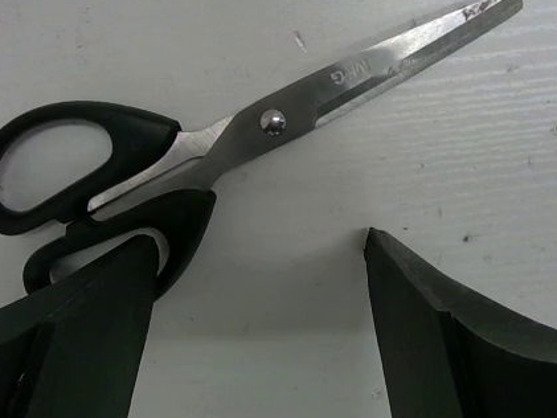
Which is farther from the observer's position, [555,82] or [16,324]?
[555,82]

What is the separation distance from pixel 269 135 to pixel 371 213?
3.7 centimetres

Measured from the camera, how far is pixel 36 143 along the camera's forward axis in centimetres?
14.9

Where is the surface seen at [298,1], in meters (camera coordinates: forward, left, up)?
(0.135, -0.005, 0.055)

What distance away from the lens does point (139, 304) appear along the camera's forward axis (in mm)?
132

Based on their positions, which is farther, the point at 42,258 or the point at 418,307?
the point at 42,258

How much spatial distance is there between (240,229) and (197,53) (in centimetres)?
5.1

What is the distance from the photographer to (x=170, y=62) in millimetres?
141

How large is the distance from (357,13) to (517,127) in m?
0.05

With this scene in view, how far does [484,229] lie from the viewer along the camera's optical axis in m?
0.15

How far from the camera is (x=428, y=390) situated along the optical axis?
0.09 meters

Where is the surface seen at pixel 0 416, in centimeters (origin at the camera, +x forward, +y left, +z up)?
(6.9, 3.6, -2.7)

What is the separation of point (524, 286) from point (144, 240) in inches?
4.26

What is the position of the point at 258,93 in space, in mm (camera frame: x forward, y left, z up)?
(142, 5, 32)

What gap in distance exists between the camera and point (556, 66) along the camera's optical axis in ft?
0.44

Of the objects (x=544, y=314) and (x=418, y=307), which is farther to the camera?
(x=544, y=314)

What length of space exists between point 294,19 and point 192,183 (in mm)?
53

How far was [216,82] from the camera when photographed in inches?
5.59

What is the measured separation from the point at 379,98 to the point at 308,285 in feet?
0.19

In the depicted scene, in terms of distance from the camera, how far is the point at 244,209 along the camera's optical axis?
0.15 metres

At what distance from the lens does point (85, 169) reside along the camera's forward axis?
5.94 inches
